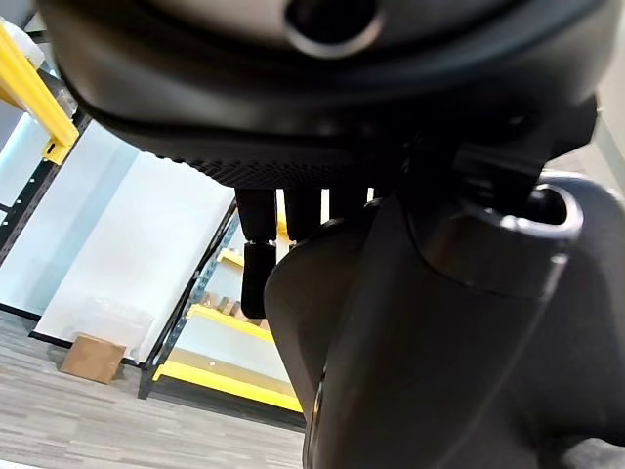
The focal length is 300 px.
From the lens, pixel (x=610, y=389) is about 7.1 centimeters away.
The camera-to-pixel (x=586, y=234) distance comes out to 6.7 centimeters.
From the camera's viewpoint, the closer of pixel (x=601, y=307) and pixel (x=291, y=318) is pixel (x=601, y=307).
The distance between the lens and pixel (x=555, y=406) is 7.8 centimeters.
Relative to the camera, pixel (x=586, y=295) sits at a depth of 6.8 centimeters.
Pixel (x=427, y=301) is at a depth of 6.0 centimeters.
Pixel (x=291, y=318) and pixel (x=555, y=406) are 8.2 centimeters apart.
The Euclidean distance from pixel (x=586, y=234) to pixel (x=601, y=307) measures 1.8 centimeters.
